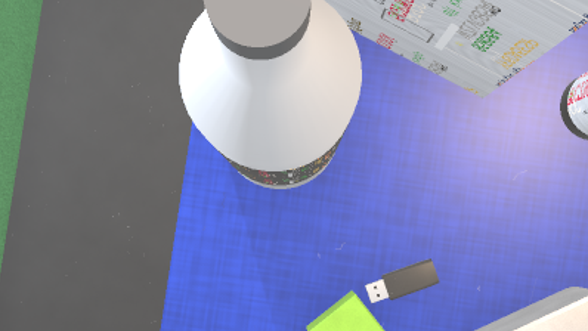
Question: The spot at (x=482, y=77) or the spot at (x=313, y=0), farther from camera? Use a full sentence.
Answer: Out of the spot at (x=482, y=77) and the spot at (x=313, y=0), the one further from the camera is the spot at (x=482, y=77).

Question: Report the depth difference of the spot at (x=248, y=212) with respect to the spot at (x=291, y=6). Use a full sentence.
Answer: How much farther the spot at (x=248, y=212) is than the spot at (x=291, y=6) from the camera: 29.6 centimetres.

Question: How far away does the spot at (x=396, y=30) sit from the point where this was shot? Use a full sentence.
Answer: Looking through the camera, the spot at (x=396, y=30) is about 48.8 centimetres away.

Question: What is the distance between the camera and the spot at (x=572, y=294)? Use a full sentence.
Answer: The spot at (x=572, y=294) sits 49.7 centimetres from the camera.

